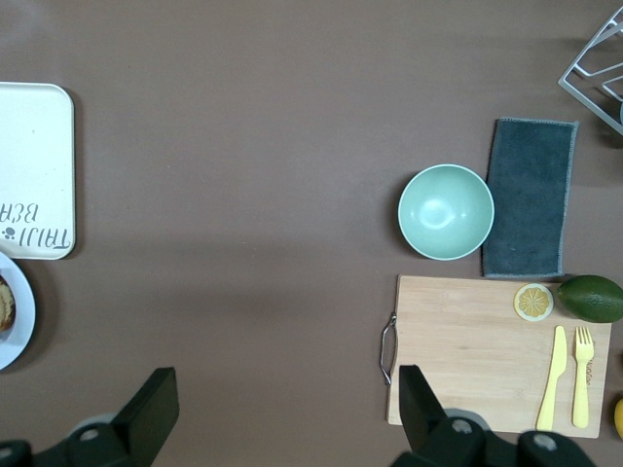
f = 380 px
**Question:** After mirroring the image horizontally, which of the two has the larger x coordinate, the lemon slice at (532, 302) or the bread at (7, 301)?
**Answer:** the bread

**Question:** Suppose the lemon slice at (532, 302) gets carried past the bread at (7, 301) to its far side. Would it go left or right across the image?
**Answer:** left

